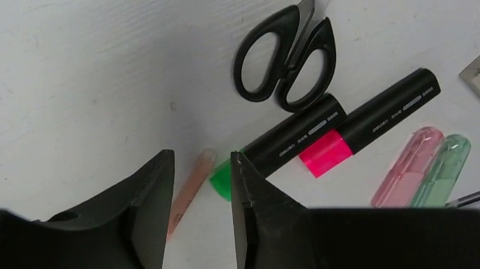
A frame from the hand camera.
the grey eraser lateral displacement (centimeters; positive means right) = 18
end effector tip to the scissors distance (centimeters) = 10
the grey eraser distance from viewpoint (centimeters) = 22
